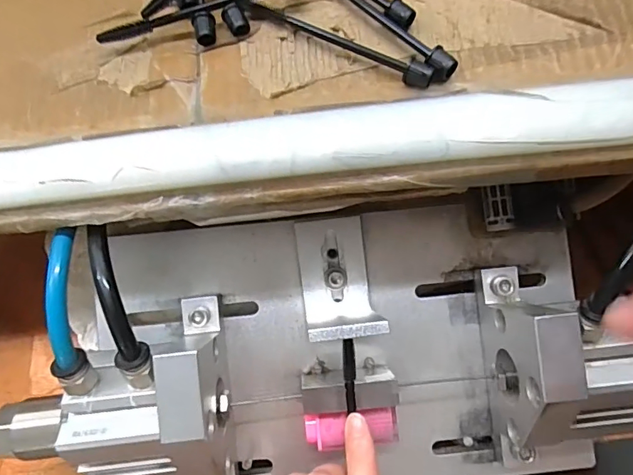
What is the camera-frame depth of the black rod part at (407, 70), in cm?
21.1
